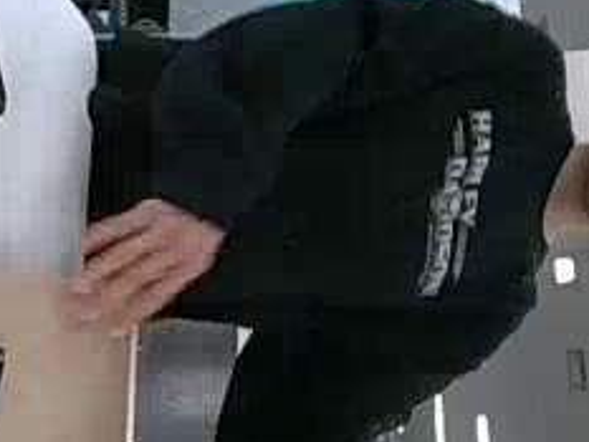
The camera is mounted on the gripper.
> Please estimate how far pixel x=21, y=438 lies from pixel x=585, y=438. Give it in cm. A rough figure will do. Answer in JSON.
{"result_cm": 412}
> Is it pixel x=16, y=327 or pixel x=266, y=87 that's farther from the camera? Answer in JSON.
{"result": "pixel x=266, y=87"}
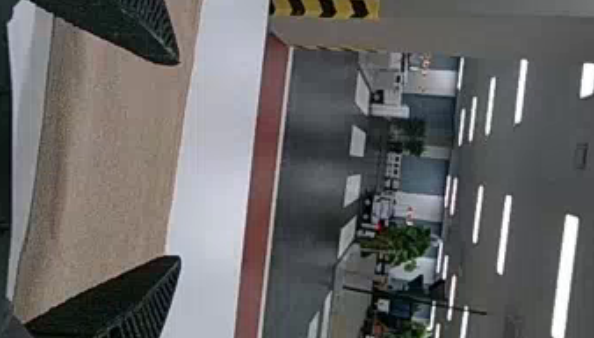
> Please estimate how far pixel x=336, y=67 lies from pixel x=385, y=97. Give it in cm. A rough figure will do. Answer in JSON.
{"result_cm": 449}
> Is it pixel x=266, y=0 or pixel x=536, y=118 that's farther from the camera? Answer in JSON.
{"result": "pixel x=536, y=118"}
